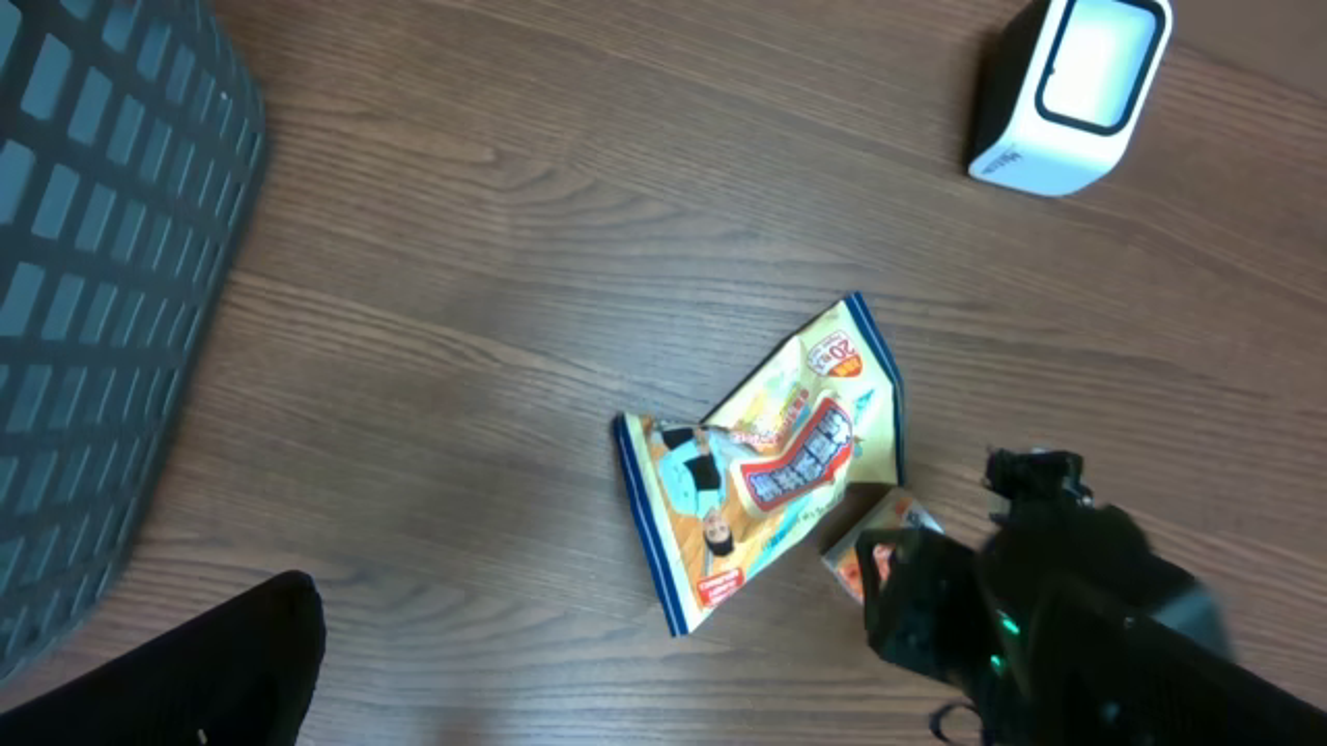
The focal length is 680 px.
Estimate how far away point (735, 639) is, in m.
0.463
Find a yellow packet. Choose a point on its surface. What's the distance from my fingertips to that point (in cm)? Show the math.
Where the fingertips would meet: at (660, 613), depth ≈ 9.5 cm
Yellow packet: at (739, 477), depth ≈ 42.0 cm
Ahead = object depth − fingertip depth = 42.0 − 9.5 = 32.5 cm
Right of the fingertips ≈ 4.6 cm
Down from the fingertips ≈ 3.0 cm
Total distance = √(ahead² + right² + down²) = √(32.5² + 4.6² + 3.0²) = 33.0 cm
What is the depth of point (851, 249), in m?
0.487
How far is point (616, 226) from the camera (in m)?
0.459
